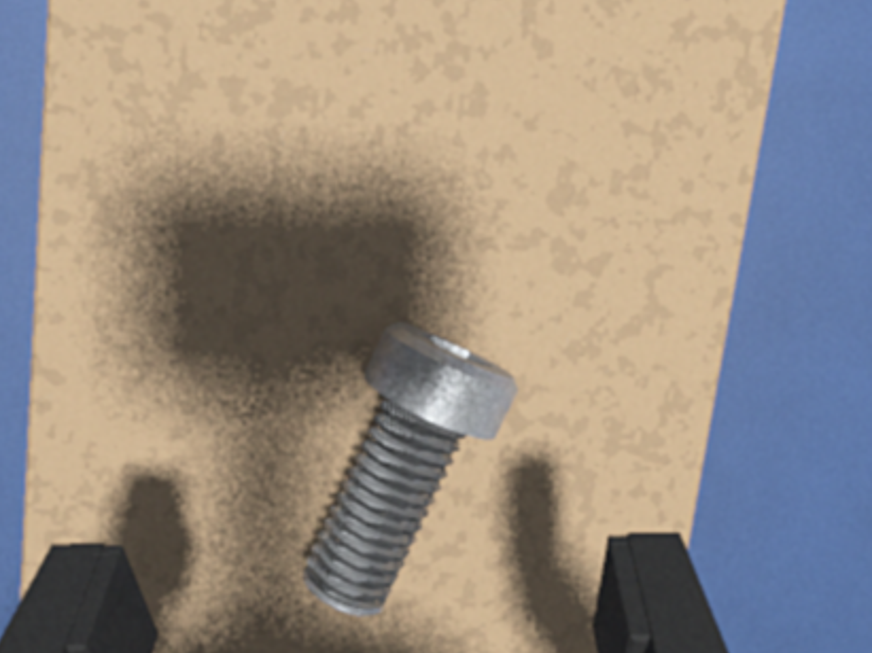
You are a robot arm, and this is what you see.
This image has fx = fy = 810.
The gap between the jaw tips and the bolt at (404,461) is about 2.8 centimeters.
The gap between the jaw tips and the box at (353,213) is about 6.6 centimeters.
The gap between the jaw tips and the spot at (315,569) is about 3.2 centimeters.
